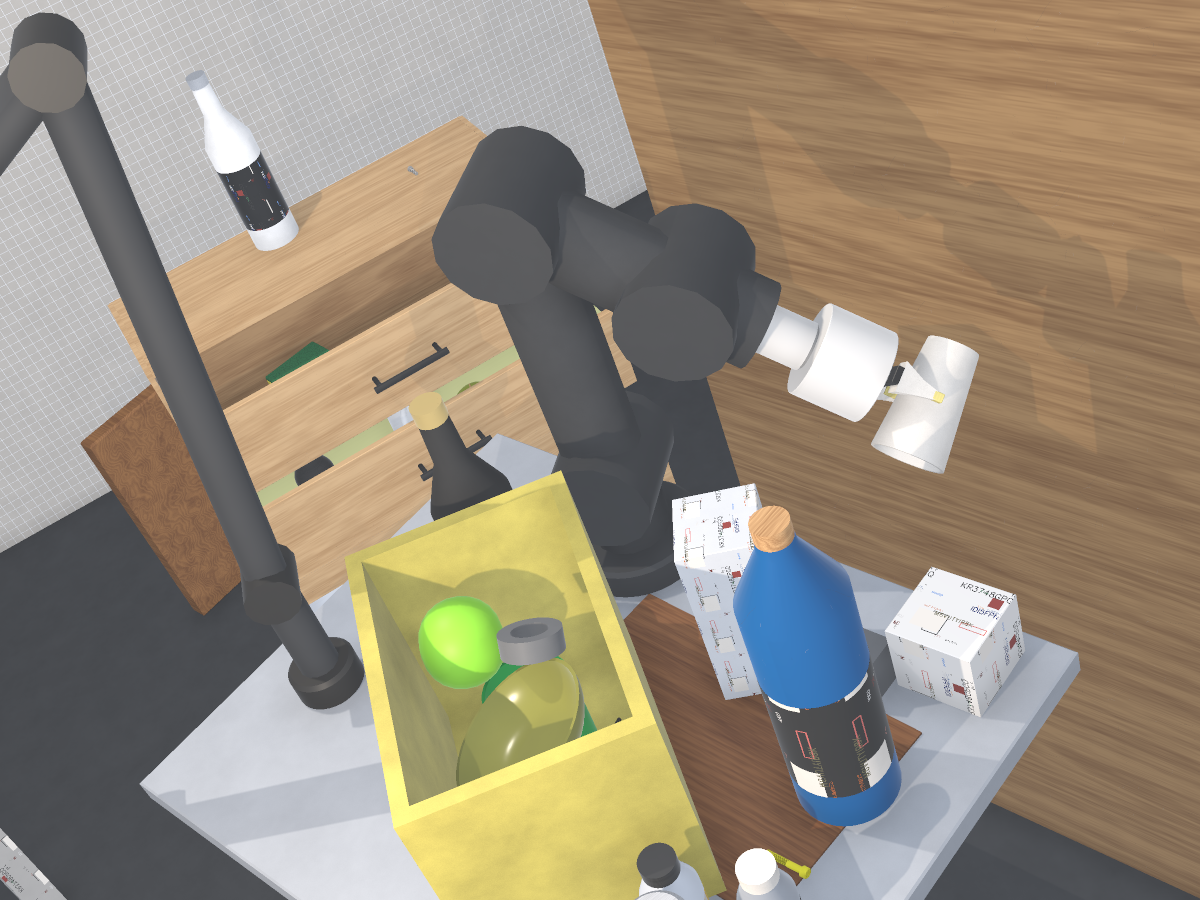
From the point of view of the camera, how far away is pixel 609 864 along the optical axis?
46.60 inches

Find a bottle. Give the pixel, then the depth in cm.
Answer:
(816, 674), 112.8 cm

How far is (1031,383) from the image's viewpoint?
1.647 metres

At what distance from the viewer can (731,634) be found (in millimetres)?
1323

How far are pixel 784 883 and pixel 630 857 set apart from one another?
128 millimetres

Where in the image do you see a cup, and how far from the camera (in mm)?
(926, 419), 1297 mm

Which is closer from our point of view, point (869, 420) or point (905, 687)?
point (905, 687)

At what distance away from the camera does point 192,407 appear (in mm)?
1289

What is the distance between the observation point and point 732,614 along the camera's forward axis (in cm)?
130.6

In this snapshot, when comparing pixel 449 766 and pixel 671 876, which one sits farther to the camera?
pixel 449 766

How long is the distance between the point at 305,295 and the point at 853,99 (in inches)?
47.08

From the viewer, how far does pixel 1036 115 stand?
1.404 metres

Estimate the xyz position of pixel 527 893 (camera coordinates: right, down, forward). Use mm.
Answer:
(-55, 337, 1180)

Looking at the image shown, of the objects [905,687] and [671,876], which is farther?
[905,687]

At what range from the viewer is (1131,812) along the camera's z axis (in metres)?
2.086

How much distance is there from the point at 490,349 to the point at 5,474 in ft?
5.108

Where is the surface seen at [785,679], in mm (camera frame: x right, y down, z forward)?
(136, 168, 1137)

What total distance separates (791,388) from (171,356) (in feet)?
1.684

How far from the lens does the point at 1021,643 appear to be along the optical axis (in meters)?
1.321
